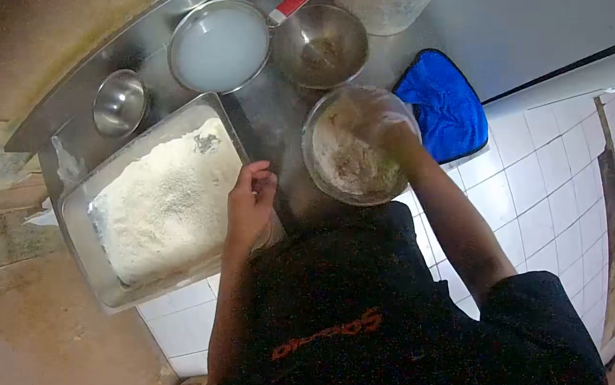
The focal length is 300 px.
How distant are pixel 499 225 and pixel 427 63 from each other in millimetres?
1331

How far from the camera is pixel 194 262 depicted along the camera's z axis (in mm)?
645

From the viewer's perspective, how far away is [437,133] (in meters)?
0.606

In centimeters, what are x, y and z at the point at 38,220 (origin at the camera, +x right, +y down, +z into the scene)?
(-119.4, 11.9, 91.4)

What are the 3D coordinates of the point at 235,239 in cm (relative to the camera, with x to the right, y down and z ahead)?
(-11.2, 7.4, 45.3)

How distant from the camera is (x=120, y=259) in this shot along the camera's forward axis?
68.4cm

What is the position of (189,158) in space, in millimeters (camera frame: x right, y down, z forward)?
(-271, -79, 644)

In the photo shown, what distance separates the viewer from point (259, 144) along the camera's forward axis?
2.132 ft

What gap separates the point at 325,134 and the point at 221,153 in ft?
0.775

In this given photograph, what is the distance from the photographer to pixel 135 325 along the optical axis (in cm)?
142.5

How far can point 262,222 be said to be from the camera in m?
0.468

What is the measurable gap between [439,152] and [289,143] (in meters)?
0.336

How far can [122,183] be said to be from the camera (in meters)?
0.651

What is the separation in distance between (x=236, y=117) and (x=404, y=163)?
395 mm

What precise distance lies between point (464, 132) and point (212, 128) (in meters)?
0.579

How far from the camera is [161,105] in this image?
2.181 ft

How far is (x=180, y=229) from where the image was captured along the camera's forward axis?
2.047ft

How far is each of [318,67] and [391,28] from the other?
192mm
